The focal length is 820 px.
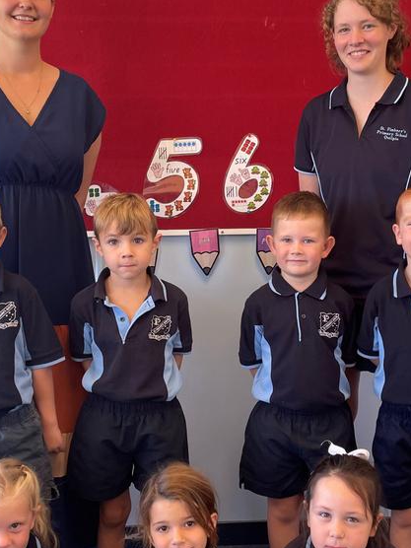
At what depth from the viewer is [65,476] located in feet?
7.32

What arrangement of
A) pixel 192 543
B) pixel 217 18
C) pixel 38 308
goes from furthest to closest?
pixel 217 18 → pixel 38 308 → pixel 192 543

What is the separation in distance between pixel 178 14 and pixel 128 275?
3.13ft

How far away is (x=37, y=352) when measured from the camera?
199cm

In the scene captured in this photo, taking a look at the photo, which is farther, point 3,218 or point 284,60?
point 284,60

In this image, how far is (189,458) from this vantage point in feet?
8.81

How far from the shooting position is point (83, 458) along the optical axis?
2.08 meters

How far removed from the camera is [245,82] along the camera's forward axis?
257 centimetres

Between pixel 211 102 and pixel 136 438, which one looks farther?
pixel 211 102

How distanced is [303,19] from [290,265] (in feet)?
3.00

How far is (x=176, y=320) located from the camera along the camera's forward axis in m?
2.10

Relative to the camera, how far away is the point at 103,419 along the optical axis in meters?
2.06

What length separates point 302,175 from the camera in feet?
7.61

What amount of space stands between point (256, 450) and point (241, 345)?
28 cm

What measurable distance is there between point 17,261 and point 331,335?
2.71 feet

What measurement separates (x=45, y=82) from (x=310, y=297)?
894mm

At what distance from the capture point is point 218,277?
2642 millimetres

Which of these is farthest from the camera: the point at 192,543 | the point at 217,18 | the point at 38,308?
the point at 217,18

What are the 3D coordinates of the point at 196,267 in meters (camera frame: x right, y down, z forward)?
(-0.03, -0.02, 2.64)

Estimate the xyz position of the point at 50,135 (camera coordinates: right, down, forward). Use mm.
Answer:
(-394, -353, 2114)

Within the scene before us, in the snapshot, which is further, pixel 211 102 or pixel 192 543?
pixel 211 102

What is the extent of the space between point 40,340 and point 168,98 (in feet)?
3.15

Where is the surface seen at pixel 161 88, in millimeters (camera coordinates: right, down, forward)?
(-138, -579, 2568)
